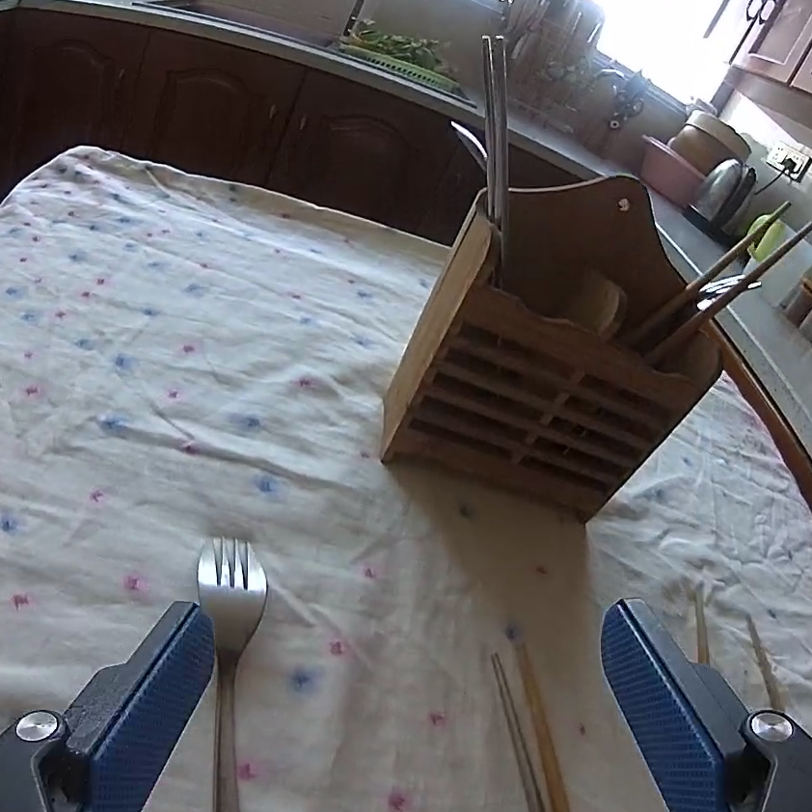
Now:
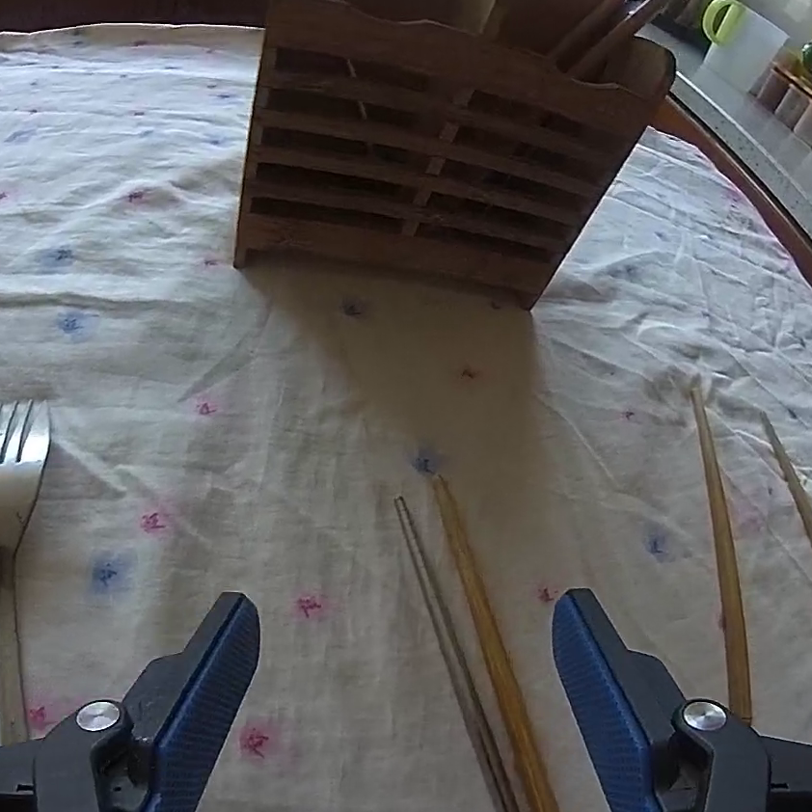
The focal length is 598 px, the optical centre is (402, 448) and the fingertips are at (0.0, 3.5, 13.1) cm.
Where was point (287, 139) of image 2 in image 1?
[450, 384]
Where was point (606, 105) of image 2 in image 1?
[671, 390]
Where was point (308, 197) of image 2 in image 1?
[453, 425]
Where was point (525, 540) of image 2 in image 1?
[571, 691]
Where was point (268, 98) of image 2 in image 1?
[446, 353]
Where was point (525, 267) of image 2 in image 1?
[588, 494]
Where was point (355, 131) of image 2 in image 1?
[498, 387]
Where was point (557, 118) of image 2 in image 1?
[636, 396]
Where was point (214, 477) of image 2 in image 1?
[376, 623]
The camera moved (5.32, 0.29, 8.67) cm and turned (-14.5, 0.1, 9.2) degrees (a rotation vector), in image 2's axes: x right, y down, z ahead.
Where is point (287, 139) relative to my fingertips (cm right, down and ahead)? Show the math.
Match in image 1: (450, 384)
Lens distortion: too large to triangulate
Depth by eye ≈ 19.0 cm
Right of the camera ≈ -4.1 cm
Down from the camera ≈ -11.0 cm
From the fingertips = (right, down, depth) - fingertips = (-4.1, -11.0, 19.0) - (0.0, 3.5, 13.1) = (-4.1, -14.5, 5.9) cm
Between the fingers? no
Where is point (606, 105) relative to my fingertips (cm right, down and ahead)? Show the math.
Match in image 1: (671, 390)
Lens distortion: too large to triangulate
Depth by eye ≈ 18.5 cm
Right of the camera ≈ 7.5 cm
Down from the camera ≈ -12.7 cm
From the fingertips = (right, down, depth) - fingertips = (7.5, -12.7, 18.5) - (0.0, 3.5, 13.1) = (7.5, -16.2, 5.4) cm
Between the fingers? no
